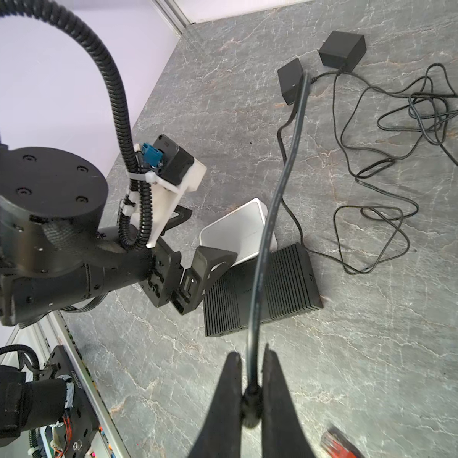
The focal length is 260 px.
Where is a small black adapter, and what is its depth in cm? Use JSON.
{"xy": [291, 83], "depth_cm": 36.6}
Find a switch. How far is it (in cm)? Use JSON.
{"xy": [292, 282], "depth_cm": 27.2}
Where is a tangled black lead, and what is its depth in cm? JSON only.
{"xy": [441, 96], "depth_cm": 26.7}
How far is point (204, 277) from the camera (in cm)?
25.2
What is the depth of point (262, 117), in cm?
41.2
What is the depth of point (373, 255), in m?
0.26
